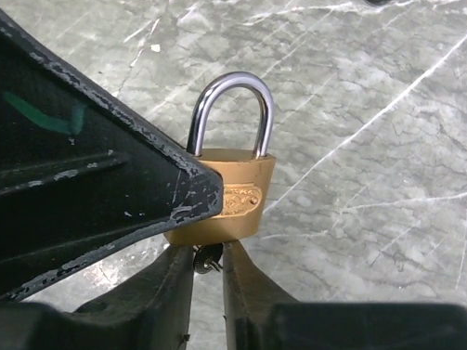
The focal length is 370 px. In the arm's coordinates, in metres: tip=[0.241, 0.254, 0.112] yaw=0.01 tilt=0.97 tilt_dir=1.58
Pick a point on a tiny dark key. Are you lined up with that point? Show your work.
Tiny dark key: pixel (206, 260)
Going straight down, the gripper lands at: (207, 241)
Gap right in the picture: about 0.000 m
Gap up in the picture: about -0.007 m
Picture right, in the arm's axes = (cos(yaw), sin(yaw)) = (cos(0.01), sin(0.01)) = (1.000, 0.010)
Picture up, in the arm's axes = (-sin(yaw), cos(yaw)) = (-0.010, 1.000)
Move = gap right * picture right + gap up * picture up = 0.000 * (1.000, 0.010) + (-0.007) * (-0.010, 1.000) = (0.000, -0.007) m
Target = tip + move = (0.241, 0.254) + (0.000, -0.007) = (0.241, 0.247) m
Length of the move = sqrt(0.000^2 + (-0.007)^2) = 0.007 m
Lined up (within 0.02 m)? 0.007 < 0.02, so yes
